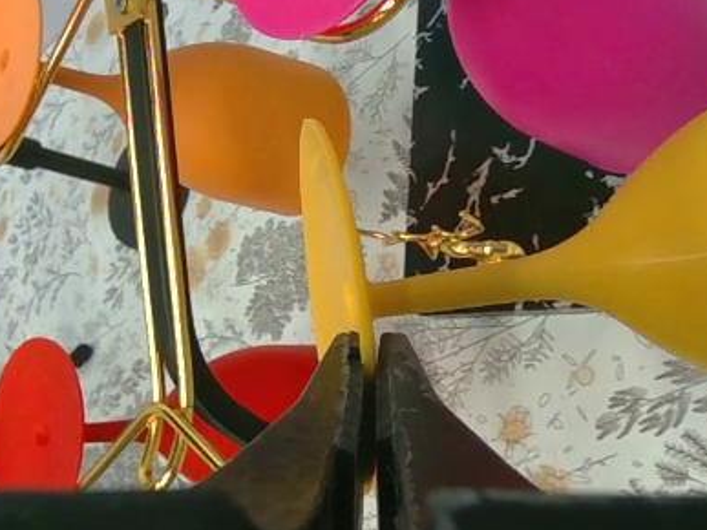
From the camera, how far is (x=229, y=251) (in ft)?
2.001

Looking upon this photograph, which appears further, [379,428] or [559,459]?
[559,459]

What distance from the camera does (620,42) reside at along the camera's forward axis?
0.238m

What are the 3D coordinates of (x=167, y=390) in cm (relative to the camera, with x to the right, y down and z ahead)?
(-5.8, 3.9, 25.0)

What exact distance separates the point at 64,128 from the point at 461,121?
1.798 ft

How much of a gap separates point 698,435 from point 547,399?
78 mm

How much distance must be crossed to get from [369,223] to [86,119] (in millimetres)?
433

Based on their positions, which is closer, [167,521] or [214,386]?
[167,521]

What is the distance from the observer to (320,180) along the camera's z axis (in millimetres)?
163

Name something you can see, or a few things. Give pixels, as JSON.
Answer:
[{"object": "wine glass rack", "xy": [143, 83]}, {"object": "magenta glass", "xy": [590, 10]}]

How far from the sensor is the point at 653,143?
0.273m

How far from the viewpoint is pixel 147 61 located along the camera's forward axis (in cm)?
25.1

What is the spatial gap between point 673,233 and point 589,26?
0.112 m

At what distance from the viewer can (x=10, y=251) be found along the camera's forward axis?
89.1cm

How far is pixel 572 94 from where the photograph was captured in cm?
25.0

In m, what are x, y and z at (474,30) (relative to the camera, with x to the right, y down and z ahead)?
(0.039, -0.075, 0.250)

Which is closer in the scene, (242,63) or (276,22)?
(276,22)

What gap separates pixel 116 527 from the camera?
0.034 m
